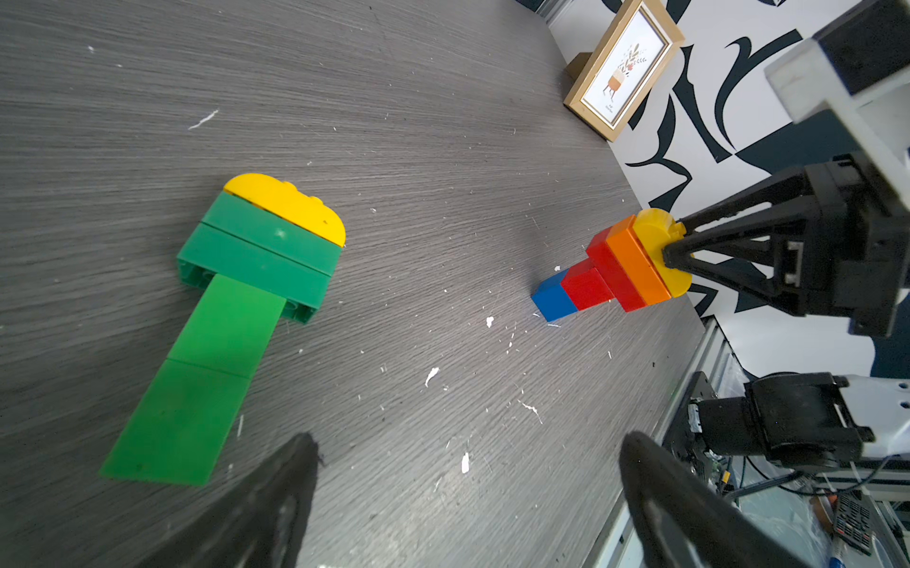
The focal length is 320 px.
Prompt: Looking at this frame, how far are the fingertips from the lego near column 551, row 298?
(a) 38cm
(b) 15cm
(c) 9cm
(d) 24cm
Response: d

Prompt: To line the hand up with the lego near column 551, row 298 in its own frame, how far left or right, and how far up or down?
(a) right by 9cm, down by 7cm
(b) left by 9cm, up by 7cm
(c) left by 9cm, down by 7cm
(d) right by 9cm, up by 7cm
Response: a

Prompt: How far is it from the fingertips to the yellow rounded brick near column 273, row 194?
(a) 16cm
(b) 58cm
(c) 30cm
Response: a

